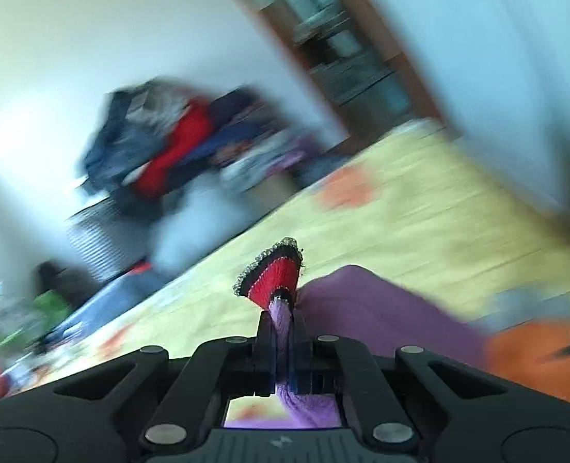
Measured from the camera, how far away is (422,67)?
48.33 inches

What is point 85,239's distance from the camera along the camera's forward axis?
198.5cm

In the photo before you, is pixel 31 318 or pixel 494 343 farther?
pixel 31 318

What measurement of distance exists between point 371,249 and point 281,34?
2141 mm

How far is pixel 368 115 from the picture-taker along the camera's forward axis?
298.8 centimetres

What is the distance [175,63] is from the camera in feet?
7.227

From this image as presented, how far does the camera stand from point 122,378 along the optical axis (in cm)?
7.6

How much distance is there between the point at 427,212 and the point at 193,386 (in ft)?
1.218

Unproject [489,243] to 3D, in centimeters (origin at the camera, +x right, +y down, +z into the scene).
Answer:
(17.7, 1.0, 30.1)

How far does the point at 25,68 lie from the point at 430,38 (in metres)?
2.667

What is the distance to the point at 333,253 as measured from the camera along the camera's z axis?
0.467 m

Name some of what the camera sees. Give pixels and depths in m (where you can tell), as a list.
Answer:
- wooden doorway (311, 13)
- bedspread (414, 214): 0.411 m
- sweater (388, 307)

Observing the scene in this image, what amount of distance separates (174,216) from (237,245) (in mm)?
1474

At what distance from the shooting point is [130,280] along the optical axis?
1.127 metres

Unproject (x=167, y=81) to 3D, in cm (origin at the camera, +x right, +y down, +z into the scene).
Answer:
(-72.0, -91.9, 217.0)

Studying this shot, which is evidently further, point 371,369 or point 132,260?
point 132,260

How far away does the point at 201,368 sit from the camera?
0.080m

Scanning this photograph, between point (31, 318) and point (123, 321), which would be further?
point (31, 318)
